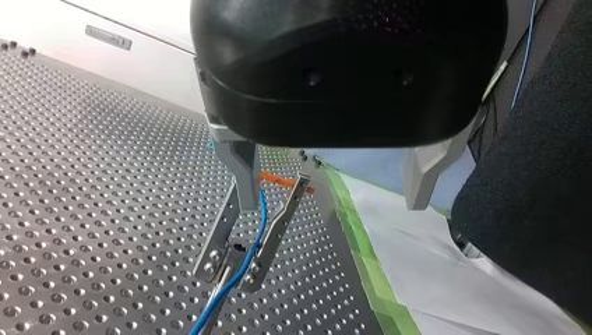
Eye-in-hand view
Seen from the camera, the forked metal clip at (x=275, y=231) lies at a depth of 7 in.
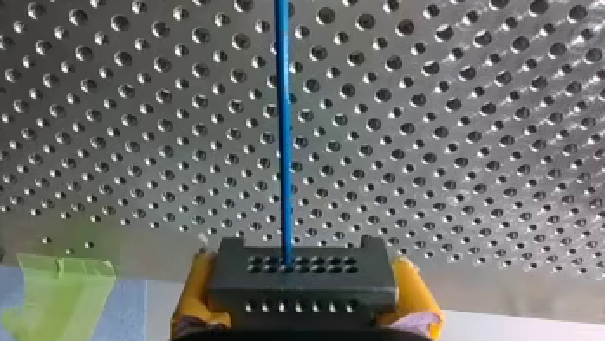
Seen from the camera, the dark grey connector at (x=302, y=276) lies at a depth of 5 in.
